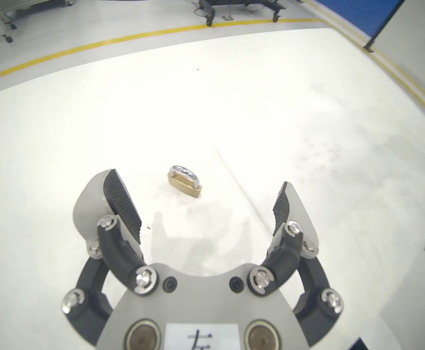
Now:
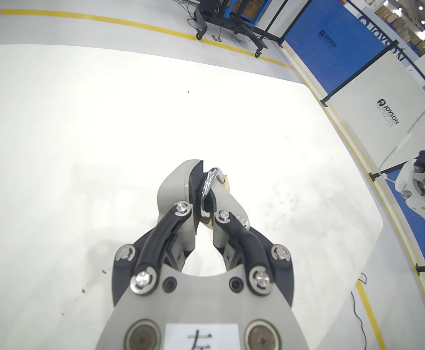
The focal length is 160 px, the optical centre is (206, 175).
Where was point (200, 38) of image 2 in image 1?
[210, 24]
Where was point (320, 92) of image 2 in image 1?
[362, 37]
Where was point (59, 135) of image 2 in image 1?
[100, 131]
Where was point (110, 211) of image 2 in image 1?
[147, 181]
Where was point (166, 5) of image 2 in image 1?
[172, 5]
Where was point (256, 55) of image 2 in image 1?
[274, 20]
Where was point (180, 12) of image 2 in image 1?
[186, 6]
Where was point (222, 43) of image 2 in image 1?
[234, 21]
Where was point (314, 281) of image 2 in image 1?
[372, 235]
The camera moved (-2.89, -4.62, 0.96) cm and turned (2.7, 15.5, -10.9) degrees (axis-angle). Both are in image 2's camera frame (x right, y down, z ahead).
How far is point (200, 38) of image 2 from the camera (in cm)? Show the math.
In image 1: (210, 24)
Lens distortion: too large to triangulate
Estimated depth ≈ 175.9 cm
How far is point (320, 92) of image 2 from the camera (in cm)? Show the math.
In image 1: (362, 37)
Lens distortion: too large to triangulate
Estimated depth ≈ 261.0 cm
